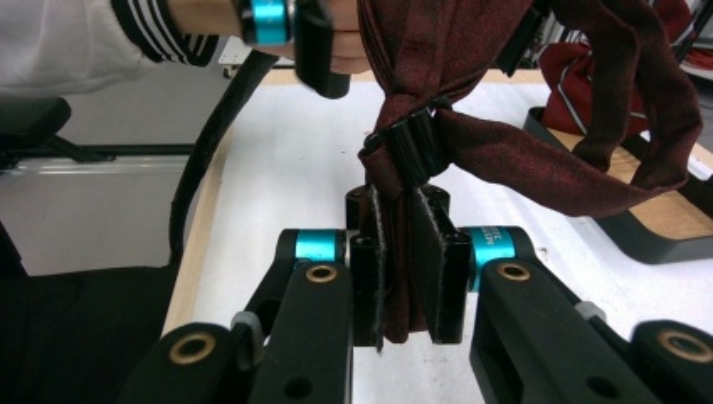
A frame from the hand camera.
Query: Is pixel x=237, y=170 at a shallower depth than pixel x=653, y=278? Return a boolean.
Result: False
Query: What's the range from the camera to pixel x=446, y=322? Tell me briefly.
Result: 8.3 centimetres from the camera.
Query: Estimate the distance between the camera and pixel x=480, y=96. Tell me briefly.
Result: 48.5 centimetres.
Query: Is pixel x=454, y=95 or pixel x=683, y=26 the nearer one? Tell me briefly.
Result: Closer: pixel x=454, y=95
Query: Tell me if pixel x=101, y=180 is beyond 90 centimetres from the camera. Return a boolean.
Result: True
